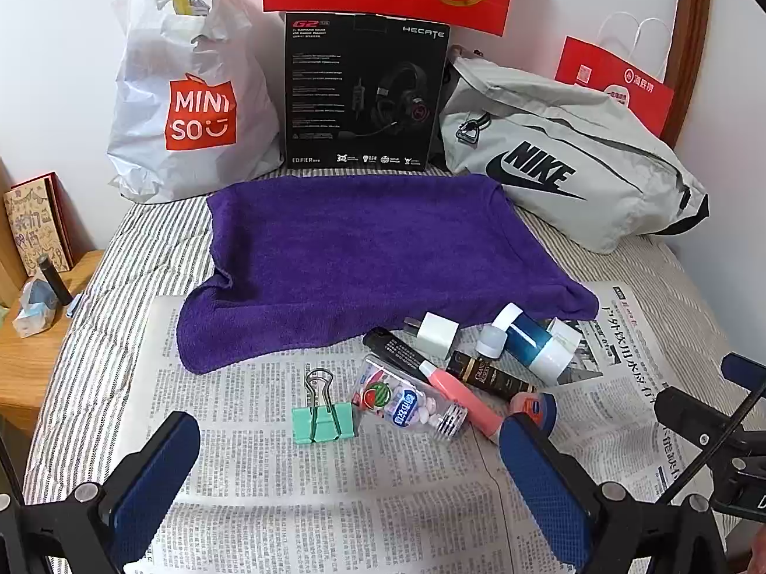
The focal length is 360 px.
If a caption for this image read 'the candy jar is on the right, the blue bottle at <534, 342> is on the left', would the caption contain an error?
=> yes
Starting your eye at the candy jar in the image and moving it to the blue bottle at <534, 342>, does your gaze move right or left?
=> right
